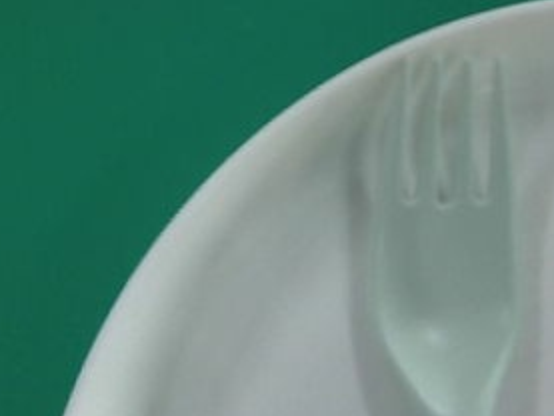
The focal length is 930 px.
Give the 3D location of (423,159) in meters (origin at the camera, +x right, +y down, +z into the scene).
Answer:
(0.024, -0.008, 0.151)

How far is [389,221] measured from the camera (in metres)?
0.152

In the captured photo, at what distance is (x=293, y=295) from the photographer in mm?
154

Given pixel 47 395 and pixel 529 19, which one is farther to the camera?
pixel 47 395

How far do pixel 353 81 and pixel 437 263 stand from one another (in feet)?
0.107

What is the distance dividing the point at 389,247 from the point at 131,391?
4.6cm

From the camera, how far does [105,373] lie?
148mm

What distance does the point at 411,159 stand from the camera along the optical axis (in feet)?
0.495

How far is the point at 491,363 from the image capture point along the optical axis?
149 mm

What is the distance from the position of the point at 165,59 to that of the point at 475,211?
5.8cm

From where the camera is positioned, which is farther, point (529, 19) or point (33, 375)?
point (33, 375)

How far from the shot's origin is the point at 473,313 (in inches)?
5.94

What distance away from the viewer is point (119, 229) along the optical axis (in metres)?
0.161

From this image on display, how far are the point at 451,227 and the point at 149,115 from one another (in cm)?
5.4

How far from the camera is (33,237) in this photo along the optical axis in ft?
0.532

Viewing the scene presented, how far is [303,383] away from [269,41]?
5.7 cm

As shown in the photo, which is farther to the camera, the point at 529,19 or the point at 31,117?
the point at 31,117

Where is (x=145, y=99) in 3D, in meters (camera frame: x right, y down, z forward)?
(-0.022, -0.019, 0.161)

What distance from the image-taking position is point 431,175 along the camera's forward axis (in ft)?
0.495

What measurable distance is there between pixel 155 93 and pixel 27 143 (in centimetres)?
2.3

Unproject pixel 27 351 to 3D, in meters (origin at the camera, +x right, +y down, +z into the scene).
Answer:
(-0.041, 0.023, 0.162)
